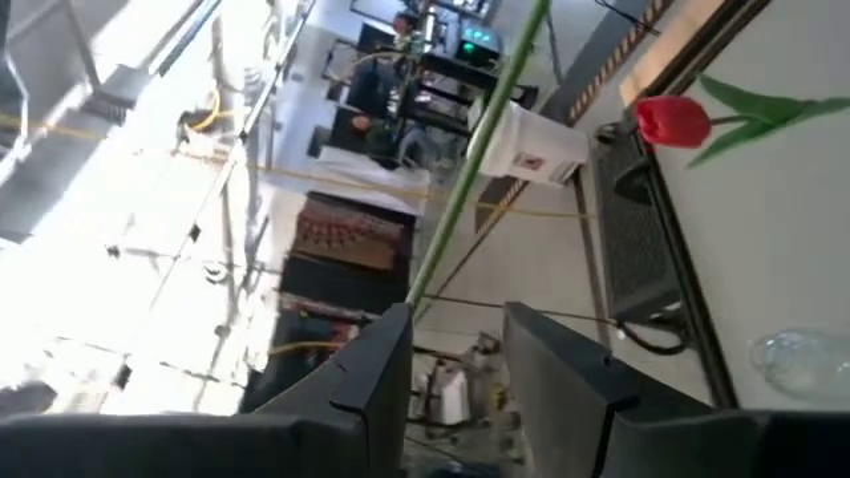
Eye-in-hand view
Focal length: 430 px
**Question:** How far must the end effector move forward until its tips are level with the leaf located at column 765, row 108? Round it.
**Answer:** 19 centimetres

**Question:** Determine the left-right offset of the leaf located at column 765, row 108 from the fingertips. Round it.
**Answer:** right: 21 centimetres

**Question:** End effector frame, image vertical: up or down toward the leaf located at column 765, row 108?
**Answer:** up

